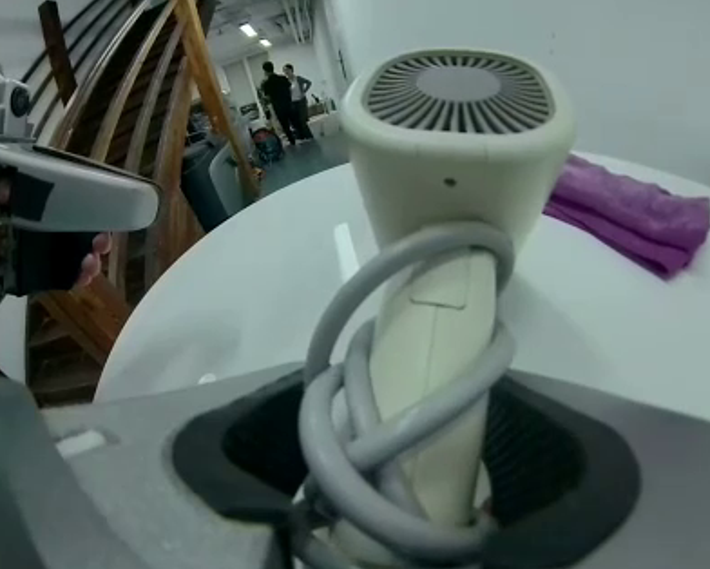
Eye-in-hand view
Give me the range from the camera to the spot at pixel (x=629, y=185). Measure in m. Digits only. 0.141
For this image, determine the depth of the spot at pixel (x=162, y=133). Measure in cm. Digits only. 145.4
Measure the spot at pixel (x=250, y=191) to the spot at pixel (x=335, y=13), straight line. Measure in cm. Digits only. 194.7
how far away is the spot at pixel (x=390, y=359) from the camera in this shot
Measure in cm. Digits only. 7.6
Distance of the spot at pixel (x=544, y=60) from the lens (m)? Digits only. 0.305
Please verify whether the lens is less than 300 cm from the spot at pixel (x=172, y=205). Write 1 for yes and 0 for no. 1
